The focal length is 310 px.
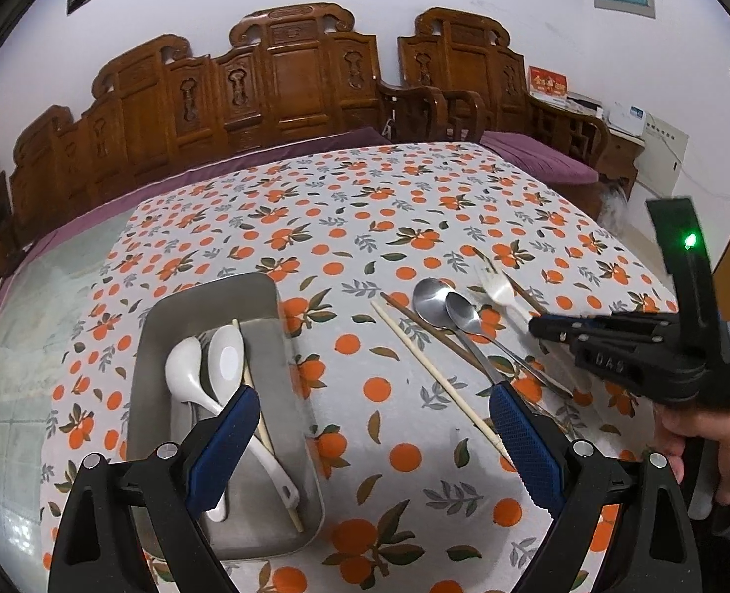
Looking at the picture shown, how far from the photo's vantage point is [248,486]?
16.3 centimetres

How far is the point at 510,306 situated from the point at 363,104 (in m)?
1.188

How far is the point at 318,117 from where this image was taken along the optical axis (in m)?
1.090

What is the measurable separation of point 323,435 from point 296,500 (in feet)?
0.182

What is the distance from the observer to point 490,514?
144 millimetres

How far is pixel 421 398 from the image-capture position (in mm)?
211

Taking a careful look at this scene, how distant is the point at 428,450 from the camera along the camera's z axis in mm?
182

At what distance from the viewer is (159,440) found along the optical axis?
0.547ft

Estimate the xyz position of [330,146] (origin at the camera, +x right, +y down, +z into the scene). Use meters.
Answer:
(-0.130, -0.552, 1.020)

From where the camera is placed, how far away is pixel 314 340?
25.5 cm

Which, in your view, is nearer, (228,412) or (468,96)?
(228,412)

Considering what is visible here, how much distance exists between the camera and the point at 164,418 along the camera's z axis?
0.611 feet

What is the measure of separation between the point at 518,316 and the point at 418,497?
0.188 meters

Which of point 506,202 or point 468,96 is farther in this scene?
point 468,96

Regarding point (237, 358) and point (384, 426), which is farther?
point (237, 358)

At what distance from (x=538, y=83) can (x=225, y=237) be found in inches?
68.15

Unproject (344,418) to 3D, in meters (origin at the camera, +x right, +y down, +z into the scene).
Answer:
(-0.015, 0.086, 0.203)
